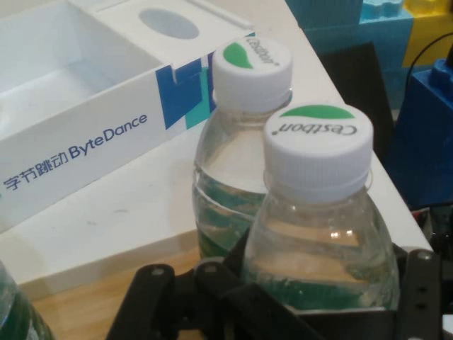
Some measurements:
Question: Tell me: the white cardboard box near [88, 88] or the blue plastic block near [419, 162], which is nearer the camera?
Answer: the white cardboard box

